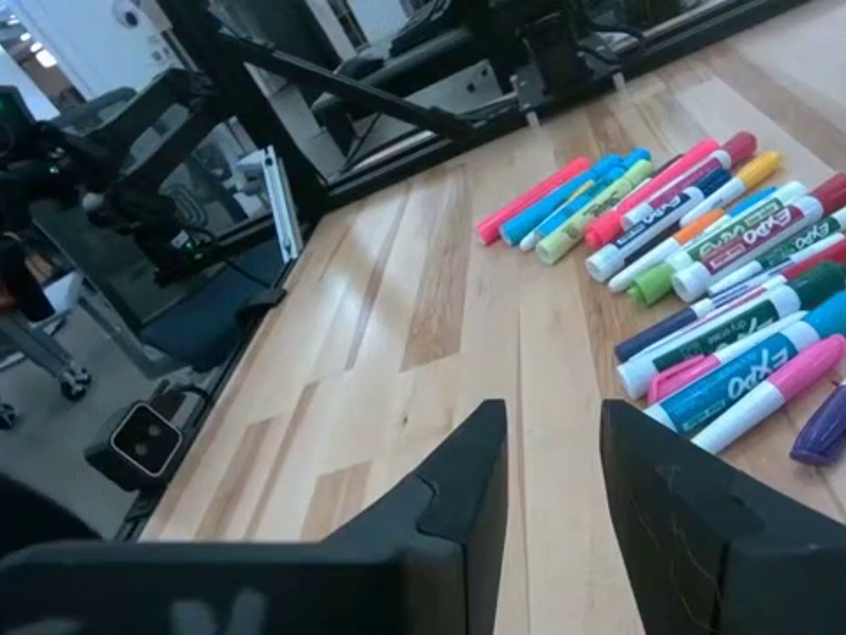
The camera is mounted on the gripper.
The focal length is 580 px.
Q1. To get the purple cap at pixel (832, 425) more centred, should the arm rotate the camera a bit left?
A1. no

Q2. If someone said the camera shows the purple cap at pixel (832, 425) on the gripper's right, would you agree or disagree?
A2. agree

